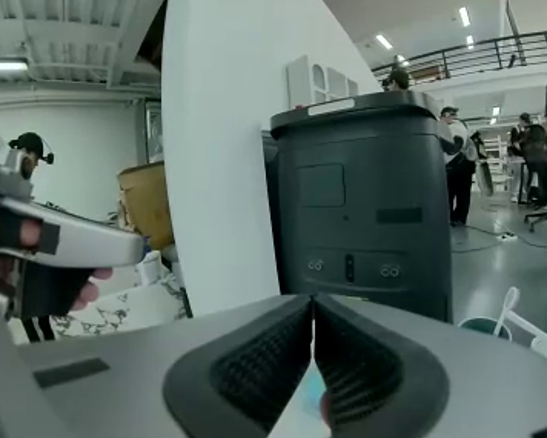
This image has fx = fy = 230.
Relative to the camera, the spot at column 392, row 29 is deeper than the spot at column 455, row 77 by 52.3 centimeters.
The spot at column 280, row 226 is at a depth of 82.3 centimeters.
In this photo, of the spot at column 149, row 318 and the spot at column 212, row 288, the more distant one is the spot at column 149, row 318.
The estimated depth of the spot at column 168, row 174 from the camera is 71.0 centimeters.
